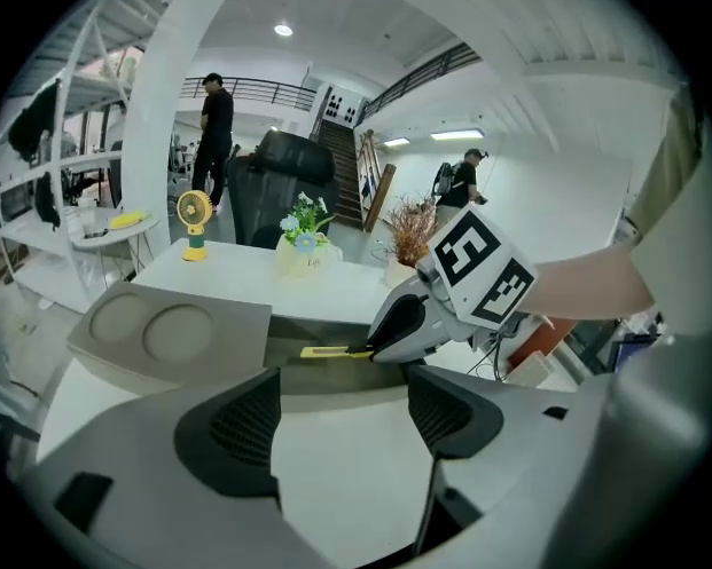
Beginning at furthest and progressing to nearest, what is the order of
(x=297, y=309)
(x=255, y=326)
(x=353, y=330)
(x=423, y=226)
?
(x=423, y=226) → (x=297, y=309) → (x=353, y=330) → (x=255, y=326)

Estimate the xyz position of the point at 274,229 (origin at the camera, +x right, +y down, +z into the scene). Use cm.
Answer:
(-35.0, -23.8, 68.5)

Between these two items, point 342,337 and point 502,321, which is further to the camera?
point 342,337

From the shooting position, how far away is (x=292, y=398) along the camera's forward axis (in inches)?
5.69

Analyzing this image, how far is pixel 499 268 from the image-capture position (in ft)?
0.31

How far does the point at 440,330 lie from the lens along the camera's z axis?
5.98 inches

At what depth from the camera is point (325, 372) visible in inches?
8.66

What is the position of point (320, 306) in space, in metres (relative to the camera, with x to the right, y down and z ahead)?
(-0.071, 0.044, 0.339)

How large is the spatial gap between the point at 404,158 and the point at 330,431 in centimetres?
564.7

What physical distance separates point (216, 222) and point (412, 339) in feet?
9.38

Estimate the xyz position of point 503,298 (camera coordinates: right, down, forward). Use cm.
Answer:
(11.3, 1.1, 10.9)

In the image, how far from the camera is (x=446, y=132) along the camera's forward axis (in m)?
2.16

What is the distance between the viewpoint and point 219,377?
4.51 inches

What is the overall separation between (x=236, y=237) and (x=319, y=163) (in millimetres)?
471

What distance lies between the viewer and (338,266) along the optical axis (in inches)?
20.10

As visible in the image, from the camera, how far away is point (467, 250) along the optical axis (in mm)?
121

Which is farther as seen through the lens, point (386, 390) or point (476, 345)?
point (386, 390)

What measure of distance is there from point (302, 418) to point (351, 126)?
22.671 feet

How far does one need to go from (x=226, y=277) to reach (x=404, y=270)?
432mm

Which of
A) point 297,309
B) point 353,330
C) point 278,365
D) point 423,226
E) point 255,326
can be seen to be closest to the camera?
point 255,326

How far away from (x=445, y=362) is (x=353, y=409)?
229 mm

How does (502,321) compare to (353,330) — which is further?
(353,330)

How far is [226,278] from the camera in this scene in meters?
0.30
